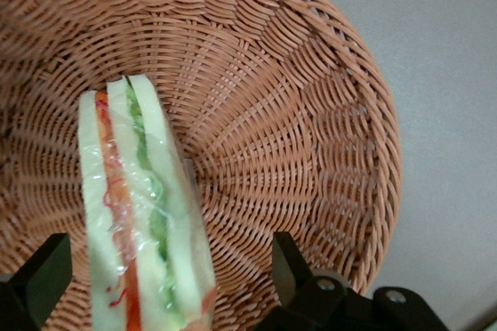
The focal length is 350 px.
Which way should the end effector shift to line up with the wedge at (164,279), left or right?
The wedge at (164,279)? left.
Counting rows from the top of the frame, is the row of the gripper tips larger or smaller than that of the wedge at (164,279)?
The row number is smaller for the gripper tips.
